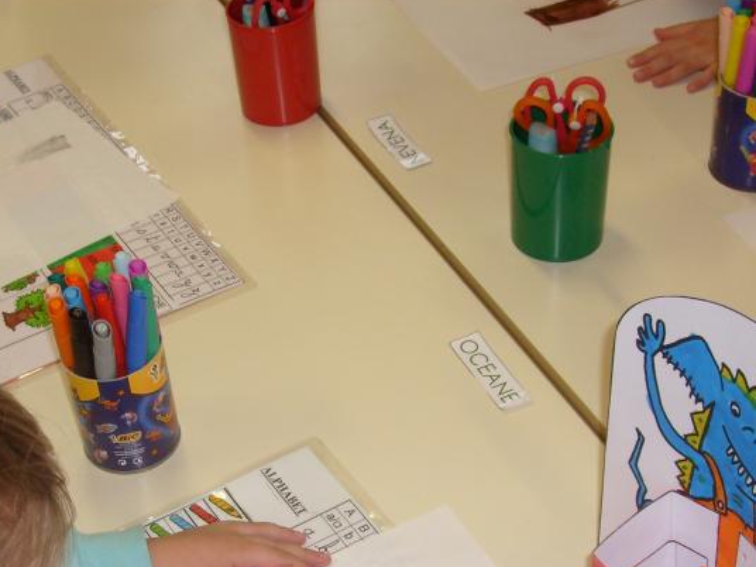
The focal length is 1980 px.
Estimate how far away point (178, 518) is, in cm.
120.4
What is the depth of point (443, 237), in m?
1.342
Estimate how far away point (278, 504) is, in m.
1.199
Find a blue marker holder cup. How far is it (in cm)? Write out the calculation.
Location: (127, 418)
Edges: (103, 468), (161, 346)
Size in pixels = √((161 - 103)² + (468 - 346)²) = 135 px
Actual size ≈ 8.2 cm
Distance from the camera = focal length · actual size / size in pixels = 1980 · 8.2 / 135 = 120.3 cm
